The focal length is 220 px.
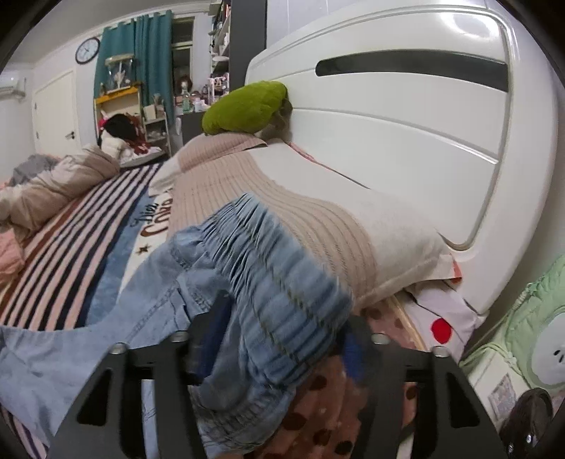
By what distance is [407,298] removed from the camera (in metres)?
0.27

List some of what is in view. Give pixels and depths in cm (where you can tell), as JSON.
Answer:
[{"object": "green bag", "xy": [529, 335]}, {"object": "gathered waistband", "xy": [275, 268]}, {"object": "white headboard", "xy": [406, 141], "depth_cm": 30.8}, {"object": "green plush", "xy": [247, 105], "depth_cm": 60.8}]

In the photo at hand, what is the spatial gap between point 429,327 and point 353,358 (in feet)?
0.83

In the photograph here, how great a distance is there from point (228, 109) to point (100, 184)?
34.06 inches

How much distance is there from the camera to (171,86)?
1.99m

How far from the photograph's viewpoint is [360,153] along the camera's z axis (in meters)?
0.42

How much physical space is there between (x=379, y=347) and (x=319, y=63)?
2.279 feet

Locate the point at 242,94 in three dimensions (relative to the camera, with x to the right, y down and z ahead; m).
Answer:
(-0.122, -0.507, 0.621)

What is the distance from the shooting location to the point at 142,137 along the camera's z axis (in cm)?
170.5

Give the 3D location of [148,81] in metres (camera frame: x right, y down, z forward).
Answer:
(-1.616, -1.993, 1.798)

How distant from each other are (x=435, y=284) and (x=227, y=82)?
214.8 centimetres

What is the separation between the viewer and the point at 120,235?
0.48 m

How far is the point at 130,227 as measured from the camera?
513mm

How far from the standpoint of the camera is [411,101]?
0.27 metres

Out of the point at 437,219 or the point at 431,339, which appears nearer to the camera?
the point at 431,339

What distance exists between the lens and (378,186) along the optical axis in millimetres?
396

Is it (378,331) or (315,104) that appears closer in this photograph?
(378,331)

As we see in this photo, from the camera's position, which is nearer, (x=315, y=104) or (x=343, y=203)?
(x=343, y=203)
